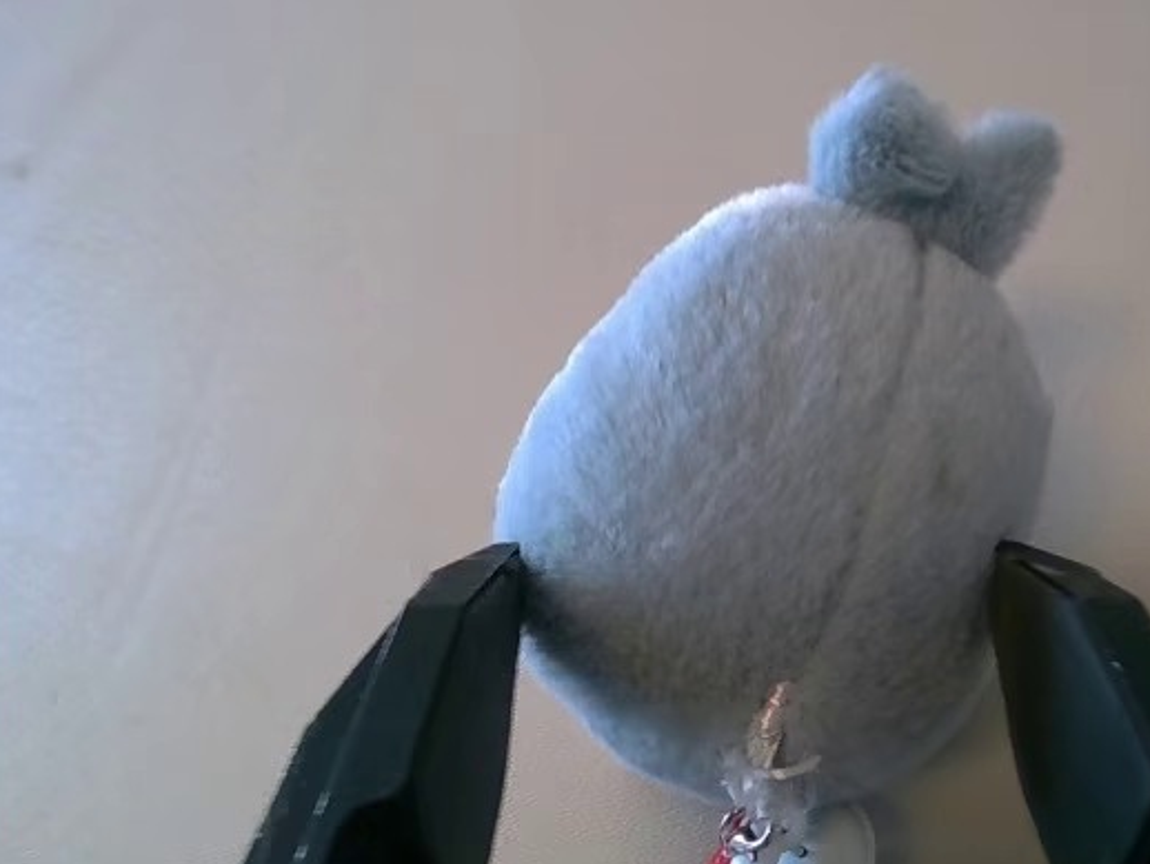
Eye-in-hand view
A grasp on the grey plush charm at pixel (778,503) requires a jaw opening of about 7 cm.
